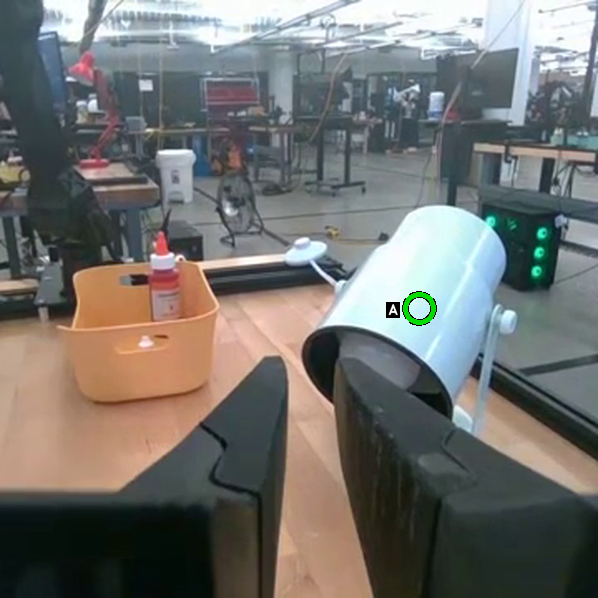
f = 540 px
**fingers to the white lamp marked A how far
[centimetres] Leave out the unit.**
25.2

